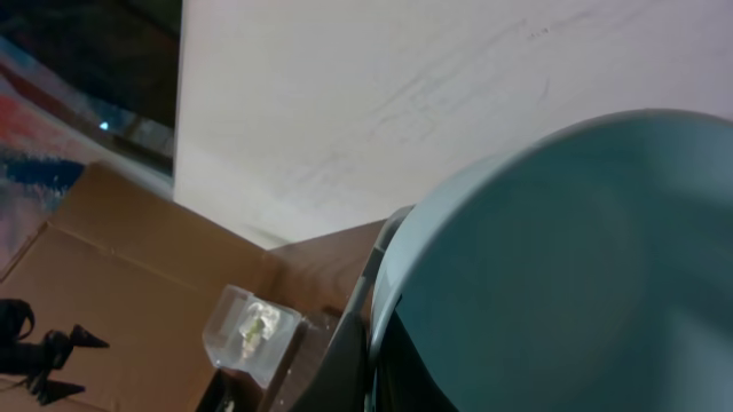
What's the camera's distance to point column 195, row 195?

From where the picture was taken, point column 195, row 195 is about 1048 millimeters away.

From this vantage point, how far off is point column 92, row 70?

From the viewpoint of this photo, point column 92, row 70 is 883 millimeters away.

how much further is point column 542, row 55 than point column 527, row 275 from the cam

Relative to point column 527, row 275, point column 542, row 55 is further back by 116 millimeters.

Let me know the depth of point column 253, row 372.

Point column 253, row 372 sits 715 millimeters from the camera.

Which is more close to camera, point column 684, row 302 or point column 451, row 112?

From the camera's viewpoint, the closer of point column 684, row 302 and point column 451, row 112 is point column 684, row 302.

